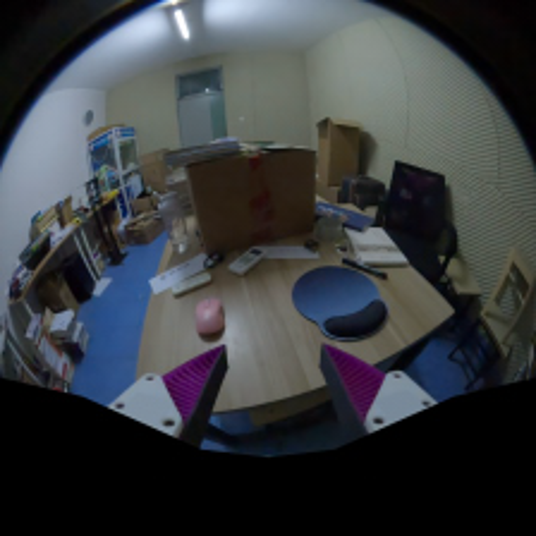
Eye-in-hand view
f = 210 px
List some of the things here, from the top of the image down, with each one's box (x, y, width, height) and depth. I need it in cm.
1. cardboard box: [316, 117, 45, 70]; 188.5 cm
2. cardboard box: [189, 148, 127, 106]; 61.6 cm
3. cardboard box: [139, 148, 31, 46]; 268.4 cm
4. black office chair: [373, 160, 84, 132]; 123.4 cm
5. cardboard box: [316, 179, 24, 24]; 230.5 cm
6. clear plastic bottle: [158, 191, 31, 63]; 63.6 cm
7. cardboard box: [132, 196, 24, 19]; 275.5 cm
8. cardboard box: [127, 218, 38, 26]; 237.0 cm
9. open notebook: [345, 227, 64, 39]; 64.3 cm
10. white paper sheet: [258, 246, 60, 12]; 68.1 cm
11. white remote control: [227, 249, 39, 26]; 61.8 cm
12. white paper sheet: [148, 254, 58, 40]; 59.8 cm
13. blue mouse pad: [292, 266, 96, 74]; 47.3 cm
14. white remote control: [172, 270, 39, 27]; 56.8 cm
15. pink computer mouse: [196, 299, 29, 36]; 44.0 cm

